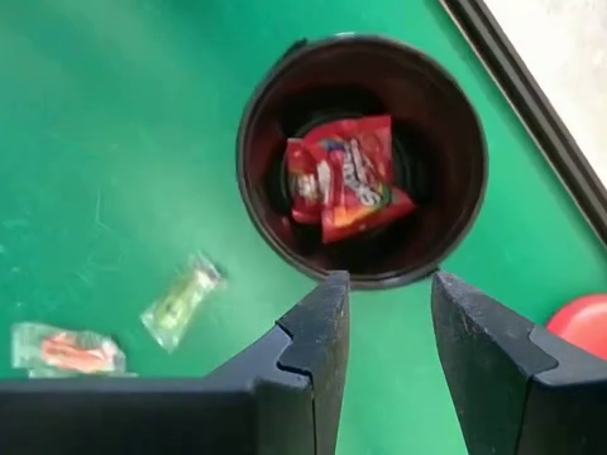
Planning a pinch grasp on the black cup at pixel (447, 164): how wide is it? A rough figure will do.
15 cm
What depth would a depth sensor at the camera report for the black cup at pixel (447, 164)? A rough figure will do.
29 cm
